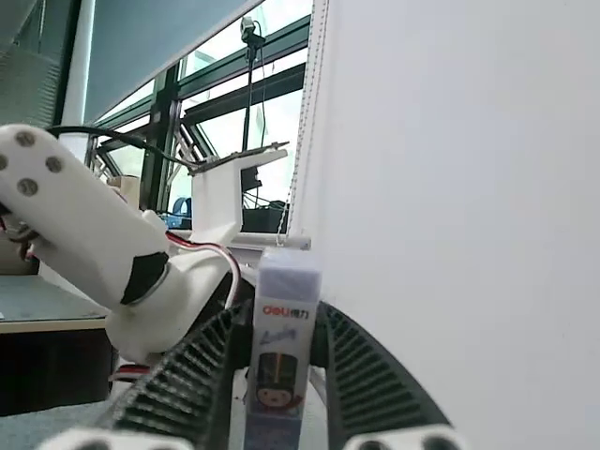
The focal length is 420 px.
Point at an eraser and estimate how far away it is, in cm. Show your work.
Pixel: (279, 376)
Endpoints: (252, 347), (309, 353)
Size in the image = sqrt((309 - 252)**2 + (353 - 347)**2) = 57 px
Real size ~ 1.6 cm
Distance = focal length * real size / size in the image = 420 * 1.6 / 57 = 11.8 cm
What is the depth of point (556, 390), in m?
0.419
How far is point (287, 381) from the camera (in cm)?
12.1
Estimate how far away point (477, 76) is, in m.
0.536
